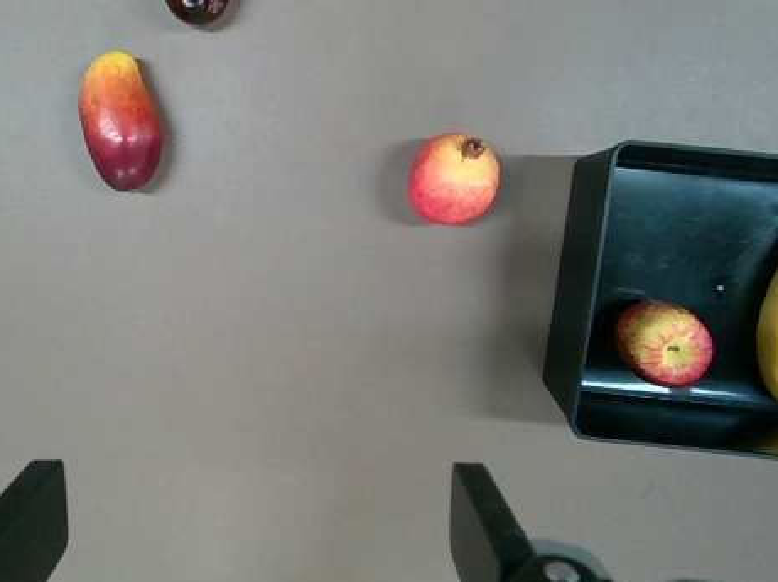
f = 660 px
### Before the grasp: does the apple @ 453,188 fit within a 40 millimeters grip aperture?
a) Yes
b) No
b

